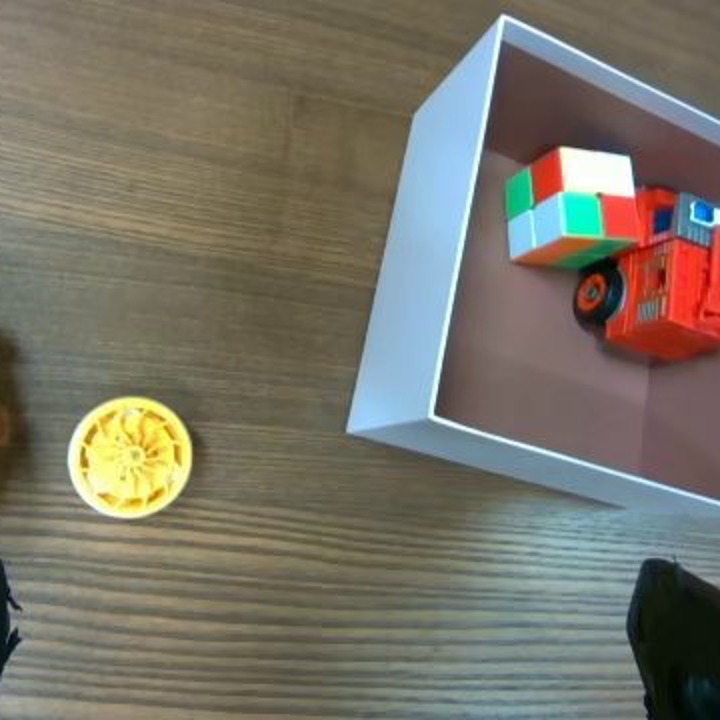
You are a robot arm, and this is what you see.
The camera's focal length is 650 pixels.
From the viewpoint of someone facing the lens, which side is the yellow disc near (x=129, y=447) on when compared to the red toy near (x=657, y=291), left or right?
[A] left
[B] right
[B] right
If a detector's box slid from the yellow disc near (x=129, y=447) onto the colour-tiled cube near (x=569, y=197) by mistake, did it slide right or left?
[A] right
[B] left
[A] right
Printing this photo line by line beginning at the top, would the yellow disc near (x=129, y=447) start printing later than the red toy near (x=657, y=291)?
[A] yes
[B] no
[A] yes
